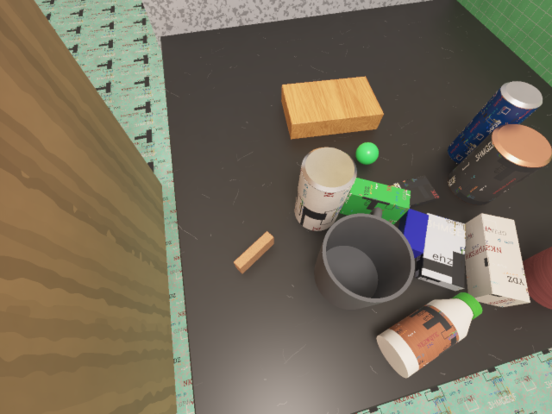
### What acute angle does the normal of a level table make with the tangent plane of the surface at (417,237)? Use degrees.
about 90°

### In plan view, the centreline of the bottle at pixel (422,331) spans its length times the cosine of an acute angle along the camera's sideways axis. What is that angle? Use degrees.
about 28°

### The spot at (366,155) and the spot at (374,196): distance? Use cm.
about 10 centimetres

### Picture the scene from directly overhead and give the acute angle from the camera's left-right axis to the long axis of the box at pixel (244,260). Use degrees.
about 45°

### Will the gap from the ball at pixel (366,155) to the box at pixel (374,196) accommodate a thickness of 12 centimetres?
no

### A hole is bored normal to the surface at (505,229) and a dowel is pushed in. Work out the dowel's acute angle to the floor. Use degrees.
about 90°

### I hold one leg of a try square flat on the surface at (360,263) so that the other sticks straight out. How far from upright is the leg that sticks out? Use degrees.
about 0°

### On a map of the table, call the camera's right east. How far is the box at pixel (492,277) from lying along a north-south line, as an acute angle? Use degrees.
about 13°

